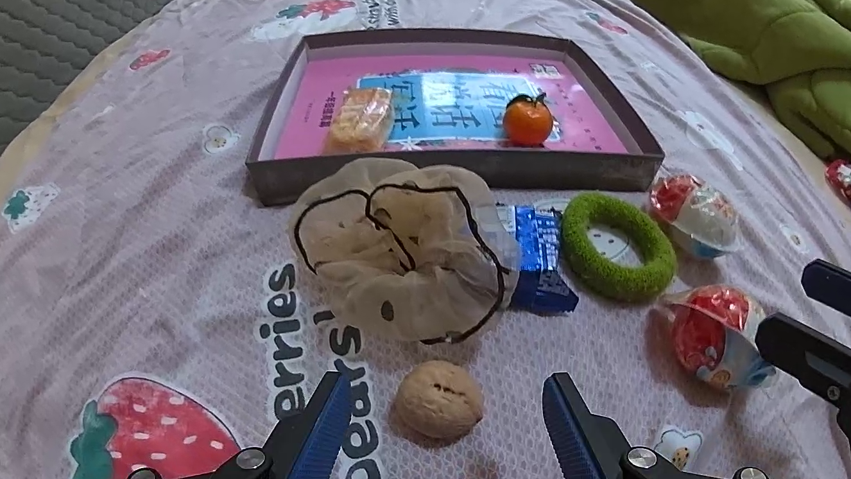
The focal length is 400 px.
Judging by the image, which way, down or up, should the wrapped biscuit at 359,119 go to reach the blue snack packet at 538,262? down
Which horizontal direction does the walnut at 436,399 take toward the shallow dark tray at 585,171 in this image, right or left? right
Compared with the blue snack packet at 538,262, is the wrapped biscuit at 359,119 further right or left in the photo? left
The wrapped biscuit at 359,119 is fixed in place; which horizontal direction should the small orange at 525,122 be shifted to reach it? left
